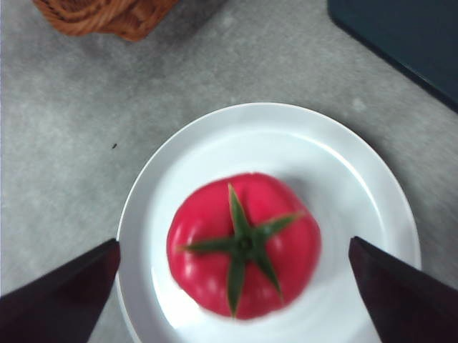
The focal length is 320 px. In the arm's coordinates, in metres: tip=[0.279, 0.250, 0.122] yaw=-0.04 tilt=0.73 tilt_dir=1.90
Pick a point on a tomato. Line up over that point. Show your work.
Tomato: at (243, 246)
Going straight down, the gripper lands at: (256, 252)
Error right in the image ≈ -0.005 m
Error up in the image ≈ 0.002 m
Image right, in the arm's axes = (cos(yaw), sin(yaw)) = (cos(-0.04), sin(-0.04)) = (0.999, -0.040)
Image up, in the arm's axes = (-sin(yaw), cos(yaw)) = (0.040, 0.999)
Move = error right × image right + error up × image up = -0.005 × (0.999, -0.040) + 0.002 × (0.040, 0.999) = (-0.005, 0.002) m
New position = tip + move = (0.279, 0.250) + (-0.005, 0.002) = (0.274, 0.252) m
Distance to move = √((-0.005)² + 0.002²) = 0.005 m
Already lined up (within 0.02 m)? 0.005 < 0.02, so yes
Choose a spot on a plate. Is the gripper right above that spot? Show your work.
Plate: at (343, 186)
Going straight down, the gripper lands at: (256, 252)
Error right in the image ≈ 0.043 m
Error up in the image ≈ 0.043 m
Image right, in the arm's axes = (cos(yaw), sin(yaw)) = (cos(-0.04), sin(-0.04)) = (0.999, -0.040)
Image up, in the arm's axes = (-sin(yaw), cos(yaw)) = (0.040, 0.999)
Move = error right × image right + error up × image up = 0.043 × (0.999, -0.040) + 0.043 × (0.040, 0.999) = (0.045, 0.041) m
New position = tip + move = (0.279, 0.250) + (0.045, 0.041) = (0.324, 0.291) m
Distance to move = √(0.045² + 0.041²) = 0.061 m
Lined up (within 0.02 m)? 0.061 ≥ 0.02, so no
